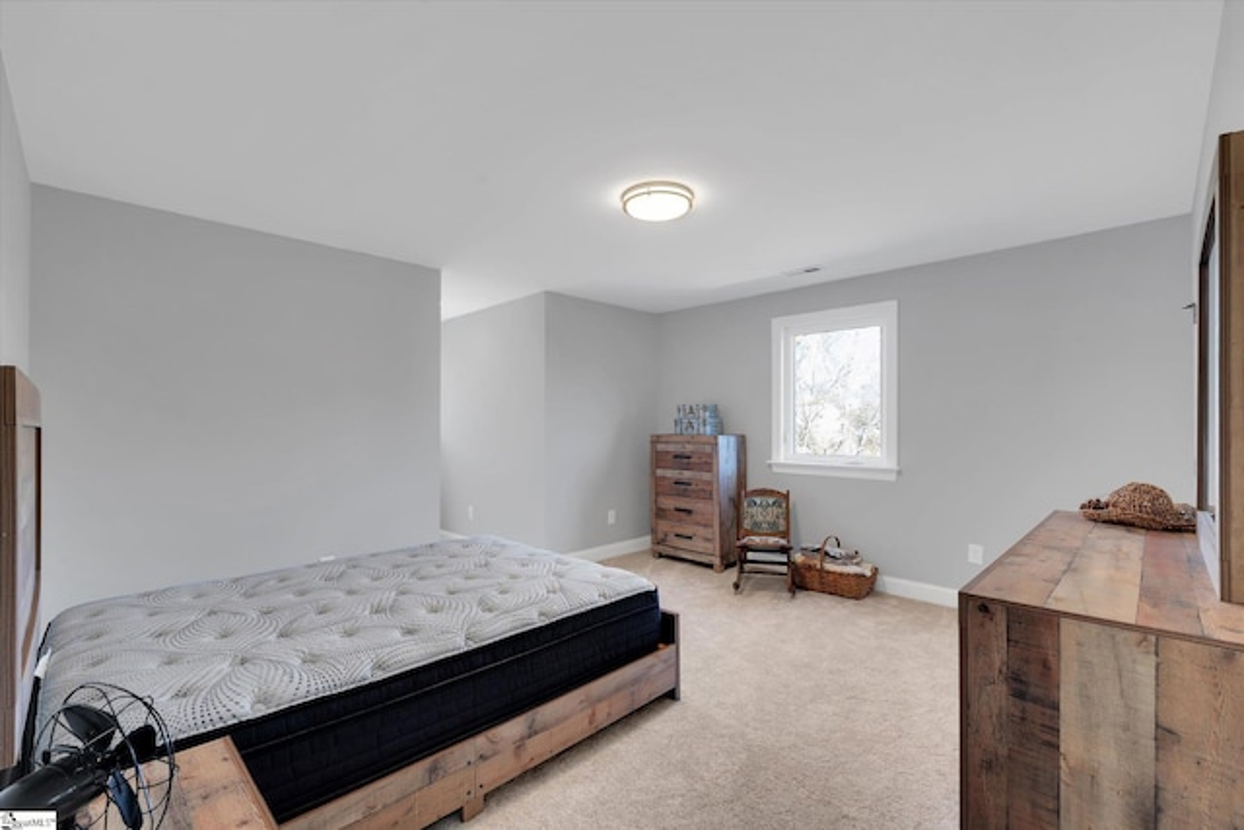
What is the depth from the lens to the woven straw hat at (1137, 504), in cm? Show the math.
Opposite edges: (1079, 506), (1197, 523)
Real span across the view ≈ 38.7 cm
Apparent span = sqrt((1197 - 1079)^2 + (523 - 506)^2) = 119 px
Focal length ≈ 560 px
Distance = focal length * real span / apparent span = 560 * 38.7 / 119 = 182.1 cm
